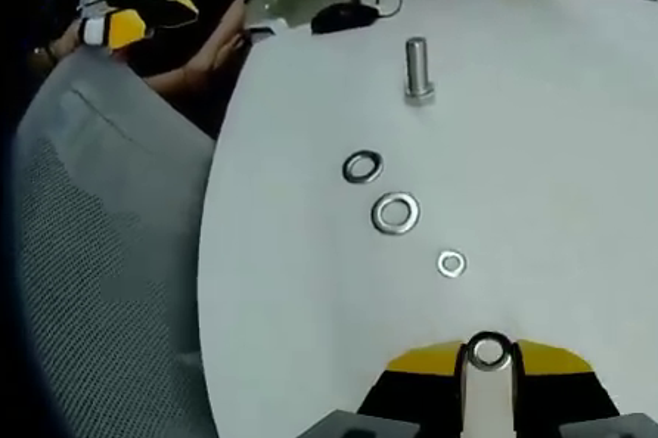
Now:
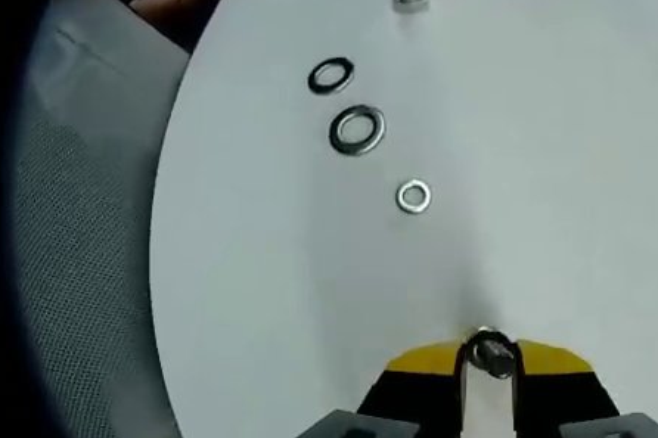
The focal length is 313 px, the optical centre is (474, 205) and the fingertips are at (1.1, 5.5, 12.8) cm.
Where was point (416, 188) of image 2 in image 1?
[452, 257]
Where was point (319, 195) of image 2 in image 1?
[368, 269]
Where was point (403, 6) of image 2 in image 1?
[413, 100]
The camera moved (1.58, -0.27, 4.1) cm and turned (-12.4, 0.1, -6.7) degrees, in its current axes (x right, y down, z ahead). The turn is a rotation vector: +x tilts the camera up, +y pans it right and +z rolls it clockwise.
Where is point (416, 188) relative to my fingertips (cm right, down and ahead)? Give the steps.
Same point in image 1: (452, 257)
Lens distortion: small
Corrected for the turn = (452, 257) rotated by (12.4, -0.1, 6.7) degrees = (450, 186)
Parallax in x = 450 - 416 = 34 px
Pixels from centre = 450 - 474 = -24 px
Depth = (focal length * move right - pixels from centre * move ahead) / parallax = (313 * 1.58 - (-24) * 4.1) / 34 = (494.54 - (-98.4)) / 34 = 592.94 / 34 = 17.4 cm
Right of the camera = (x - centre x) * depth / focal length = (416 - 474) * 17.4 / 313 = -3.2 cm
Down from the camera = (y - centre y) * depth / focal length = (188 - 205) * 17.4 / 313 = -0.9 cm
From the fingertips = (right, down, depth) - fingertips = (-3.2, -0.9, 17.4) - (1.1, 5.5, 12.8) = (-4.3, -6.4, 4.6) cm
Would the fingertips close on that exact spot? no
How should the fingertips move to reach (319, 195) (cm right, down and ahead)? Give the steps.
Same point in image 1: (368, 269)
Lens distortion: too large to triangulate
Depth by eye: about 16.6 cm
Right of the camera: about -9.0 cm
Down from the camera: about -0.6 cm
From the fingertips = (right, down, depth) - fingertips = (-9.0, -0.6, 16.6) - (1.1, 5.5, 12.8) = (-10.1, -6.1, 3.8) cm
Would the fingertips close on that exact spot? no
